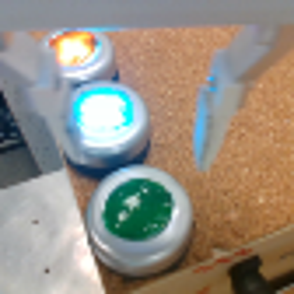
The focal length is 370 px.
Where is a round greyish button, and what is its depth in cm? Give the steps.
Pixel: (138, 218)
Endpoints: (140, 166), (140, 274)
Apparent size = 274 - 166 = 108 px
Physical size ≈ 6.8 cm
Distance from the camera = focal length × physical size / apparent size = 370 × 6.8 / 108 = 23.3 cm
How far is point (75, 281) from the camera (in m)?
0.669
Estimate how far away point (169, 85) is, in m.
0.335
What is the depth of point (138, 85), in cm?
33.6
